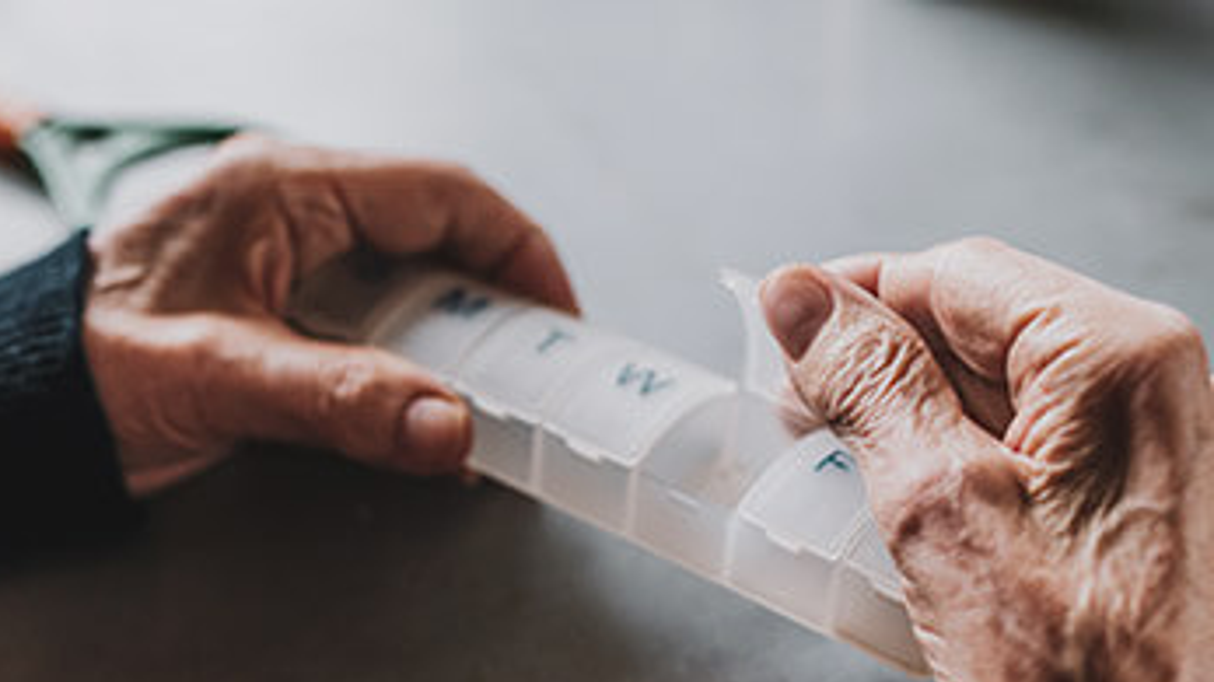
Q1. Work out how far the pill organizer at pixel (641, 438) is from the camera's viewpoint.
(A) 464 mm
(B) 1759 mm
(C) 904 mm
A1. A

